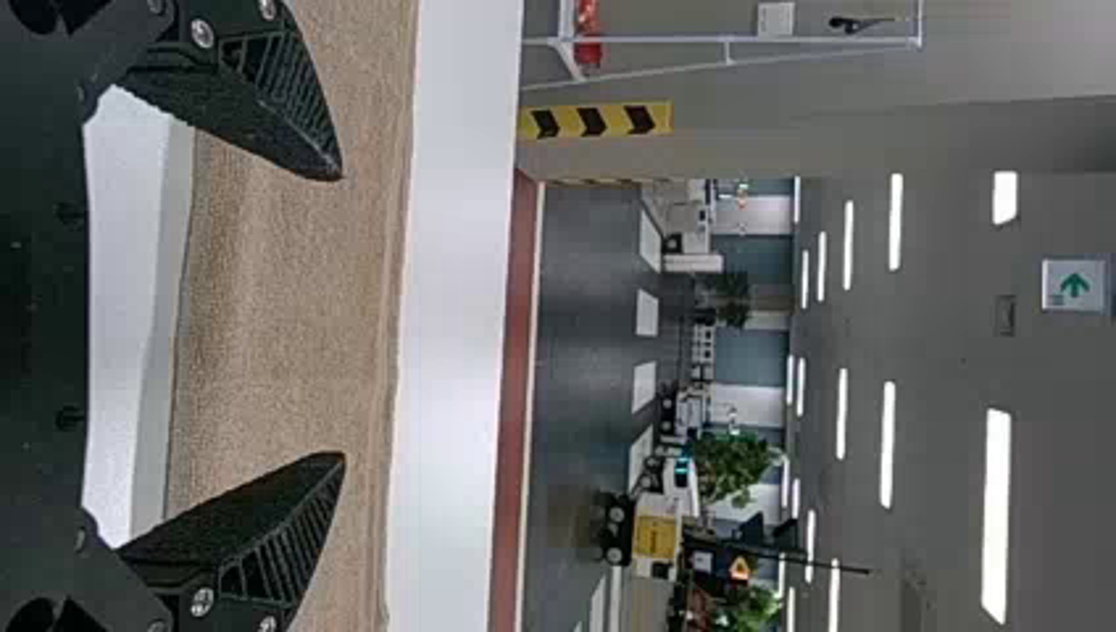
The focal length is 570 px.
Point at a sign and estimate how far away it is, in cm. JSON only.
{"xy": [1075, 277], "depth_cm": 251.6}
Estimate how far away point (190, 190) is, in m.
0.265
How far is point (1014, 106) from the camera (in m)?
1.864
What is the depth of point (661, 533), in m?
5.168
